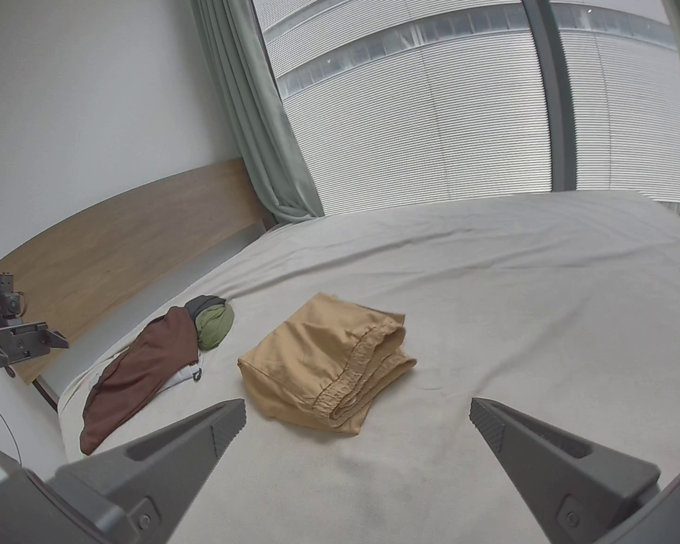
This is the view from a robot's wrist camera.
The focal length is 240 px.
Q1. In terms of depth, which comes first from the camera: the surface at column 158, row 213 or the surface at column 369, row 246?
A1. surface at column 369, row 246

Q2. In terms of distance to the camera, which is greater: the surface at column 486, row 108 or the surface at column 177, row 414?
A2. surface at column 486, row 108

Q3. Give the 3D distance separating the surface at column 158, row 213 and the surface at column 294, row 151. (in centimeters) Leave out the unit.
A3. 77.4

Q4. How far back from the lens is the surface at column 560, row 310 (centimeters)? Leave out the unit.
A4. 29.7

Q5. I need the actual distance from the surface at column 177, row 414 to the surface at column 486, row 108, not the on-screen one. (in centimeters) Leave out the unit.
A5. 150.7

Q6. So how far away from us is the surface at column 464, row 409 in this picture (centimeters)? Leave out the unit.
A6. 23.2

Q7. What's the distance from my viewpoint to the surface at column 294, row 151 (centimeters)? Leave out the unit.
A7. 127.4

